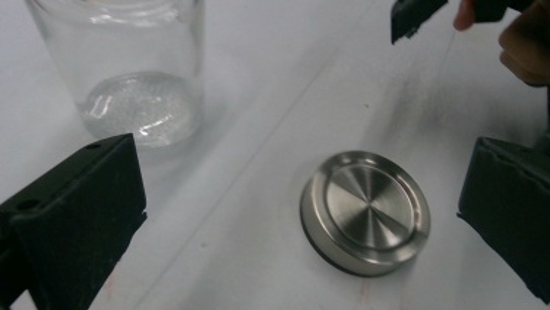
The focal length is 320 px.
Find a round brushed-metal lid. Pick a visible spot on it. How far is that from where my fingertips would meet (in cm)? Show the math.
Where the fingertips would meet: at (296, 161), depth ≈ 10.8 cm
Round brushed-metal lid: at (364, 208), depth ≈ 17.6 cm
Forward = object depth - fingertip depth = 17.6 - 10.8 = 6.8 cm
Right of the fingertips ≈ 4.1 cm
Down from the fingertips ≈ 2.3 cm
Distance = sqrt(forward^2 + right^2 + down^2) = sqrt(6.8^2 + 4.1^2 + 2.3^2) = 8.3 cm
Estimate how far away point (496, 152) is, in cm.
7.2
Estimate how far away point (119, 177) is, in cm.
7.6
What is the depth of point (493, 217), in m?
0.07
